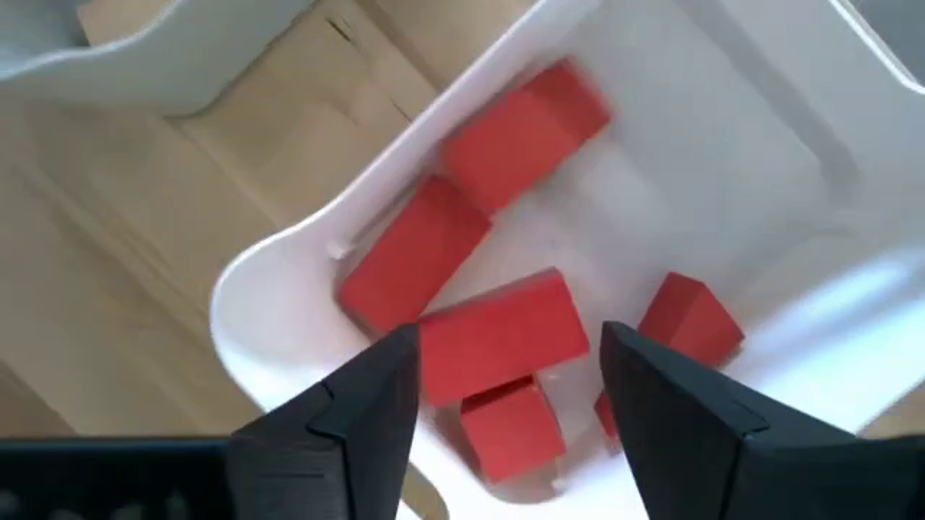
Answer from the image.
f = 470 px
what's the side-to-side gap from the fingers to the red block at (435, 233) Left by 1.0 in.
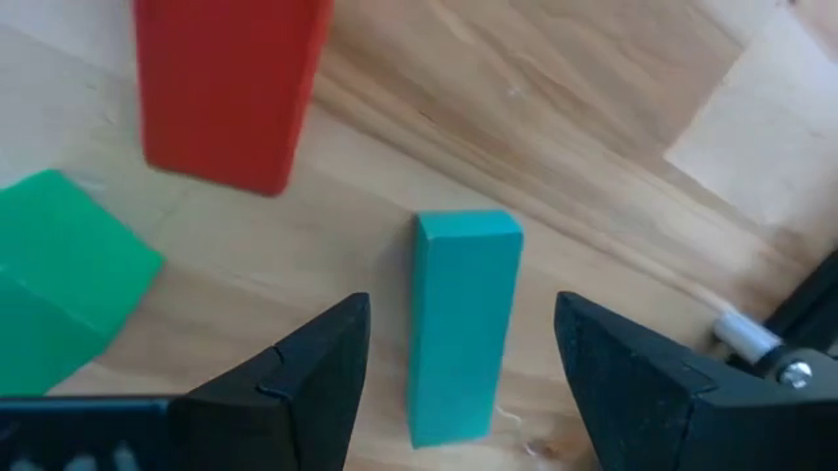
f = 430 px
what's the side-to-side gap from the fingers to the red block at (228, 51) Left by 1.8 in.
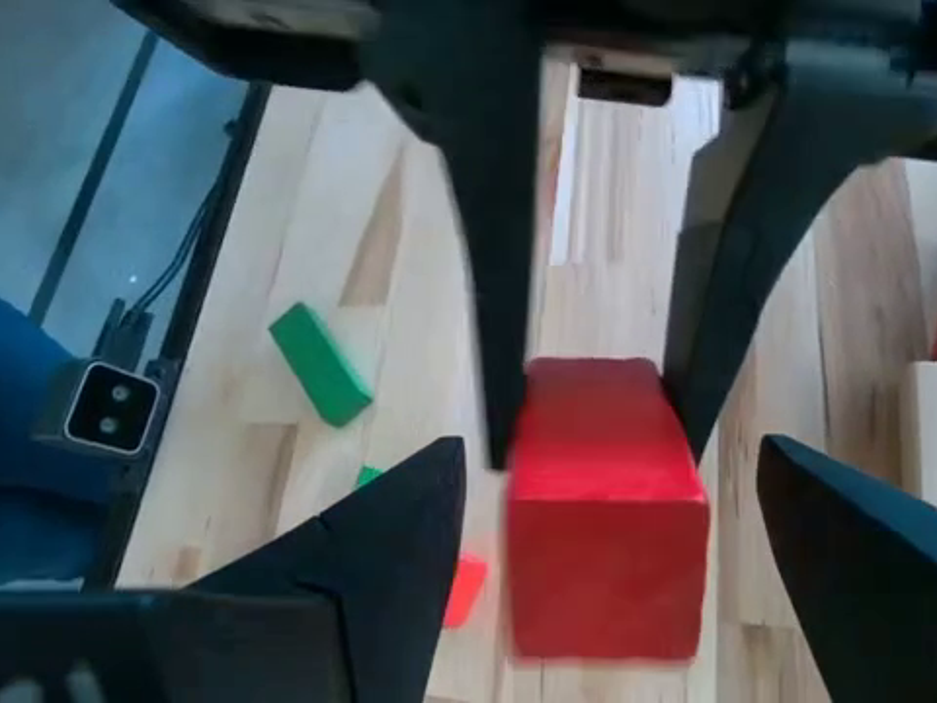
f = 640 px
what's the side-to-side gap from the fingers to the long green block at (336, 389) Left by 5.0 in.
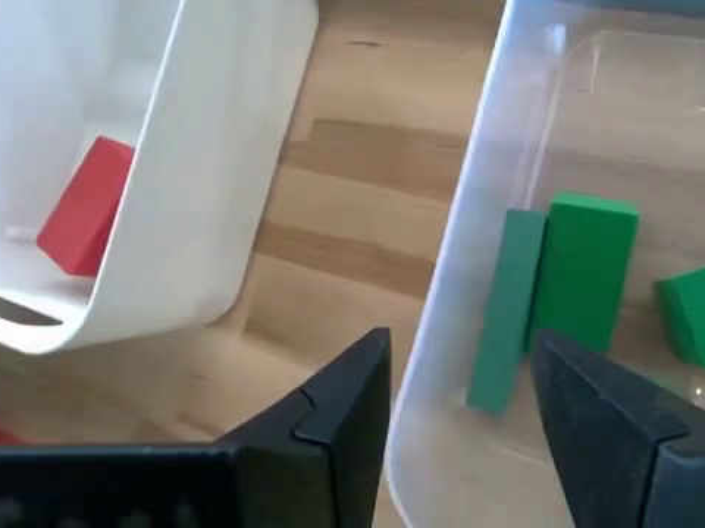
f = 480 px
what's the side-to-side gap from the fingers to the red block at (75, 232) Left by 6.9 in.
